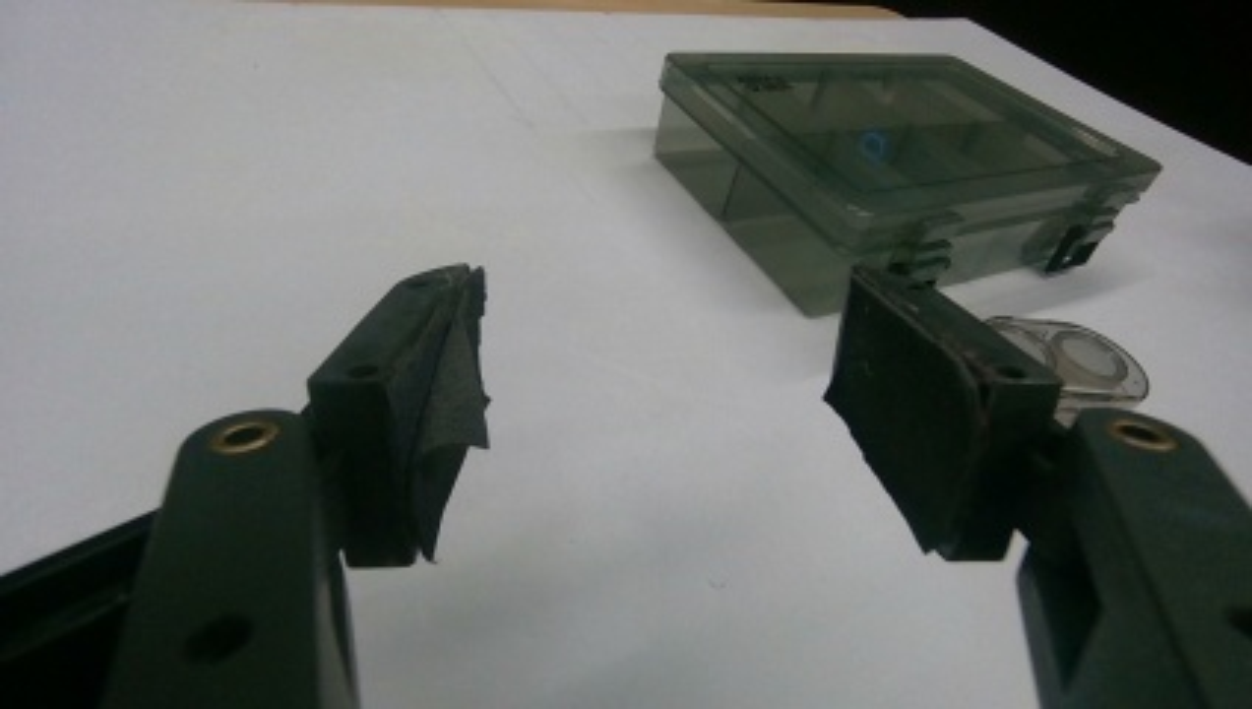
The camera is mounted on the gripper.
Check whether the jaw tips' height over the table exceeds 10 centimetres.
No

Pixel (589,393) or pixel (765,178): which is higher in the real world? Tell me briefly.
Pixel (765,178) is higher.

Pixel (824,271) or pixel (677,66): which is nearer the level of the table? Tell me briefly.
It's pixel (824,271).

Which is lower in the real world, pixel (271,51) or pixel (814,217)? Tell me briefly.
It's pixel (271,51).

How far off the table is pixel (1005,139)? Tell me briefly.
Its height is 4.2 centimetres.

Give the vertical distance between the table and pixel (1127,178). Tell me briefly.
Its height is 4.9 centimetres.

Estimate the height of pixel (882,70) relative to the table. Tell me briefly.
Its height is 4.2 centimetres.

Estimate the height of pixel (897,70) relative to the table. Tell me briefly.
It's 4.2 centimetres up.

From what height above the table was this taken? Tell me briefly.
The camera is at 14.7 centimetres.

